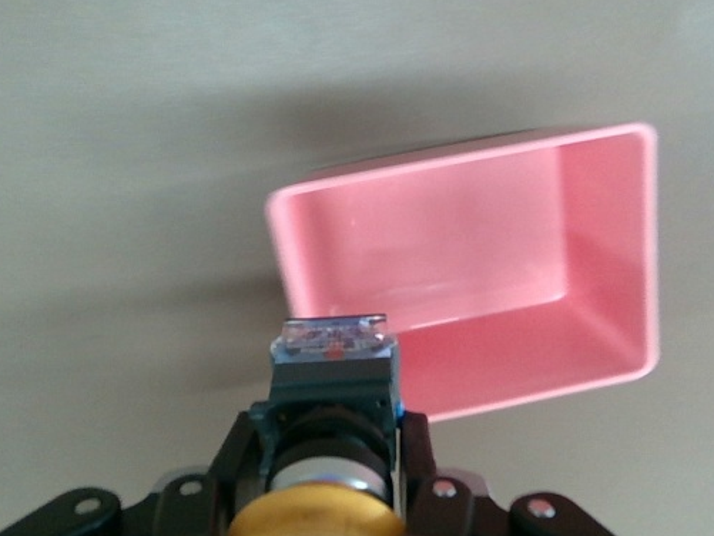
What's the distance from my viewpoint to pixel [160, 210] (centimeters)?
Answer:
I'd say 27.0 cm.
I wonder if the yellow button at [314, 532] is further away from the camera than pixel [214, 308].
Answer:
no
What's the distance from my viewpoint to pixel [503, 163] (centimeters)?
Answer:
Roughly 27.4 cm.
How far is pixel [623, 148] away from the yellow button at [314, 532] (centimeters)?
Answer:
Roughly 19.5 cm in a straight line.
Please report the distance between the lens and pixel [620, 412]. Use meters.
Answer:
Depth: 0.331 m.
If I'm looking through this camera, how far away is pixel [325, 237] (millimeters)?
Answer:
Depth: 279 mm.
